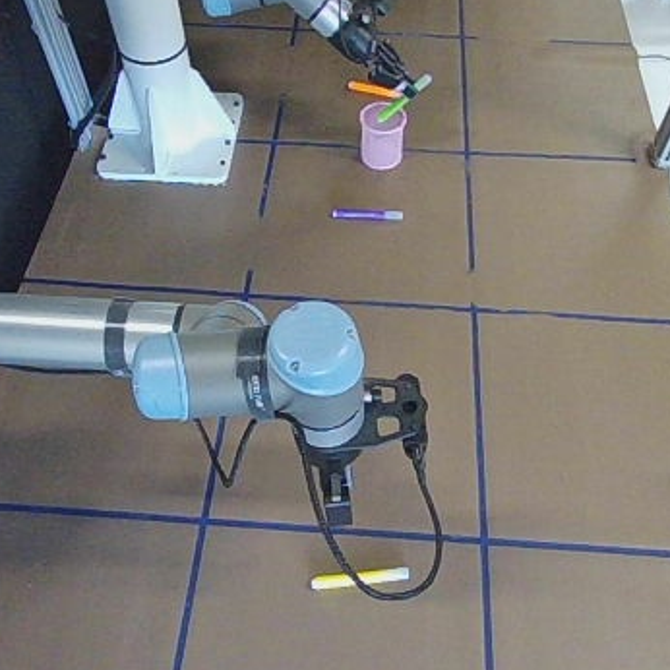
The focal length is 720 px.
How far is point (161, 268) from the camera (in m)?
1.288
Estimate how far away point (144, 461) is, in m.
1.074
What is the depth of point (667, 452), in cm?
108.5
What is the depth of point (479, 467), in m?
1.067
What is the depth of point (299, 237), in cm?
133.8
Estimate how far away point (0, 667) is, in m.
0.915
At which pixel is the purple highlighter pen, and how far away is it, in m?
(339, 213), 1.357 m
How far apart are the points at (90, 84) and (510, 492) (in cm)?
109.0
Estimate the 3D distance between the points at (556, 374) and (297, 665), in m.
0.594
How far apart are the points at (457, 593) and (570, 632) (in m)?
0.150
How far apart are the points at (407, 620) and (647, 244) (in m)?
0.811
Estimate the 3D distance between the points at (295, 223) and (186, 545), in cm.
62.2
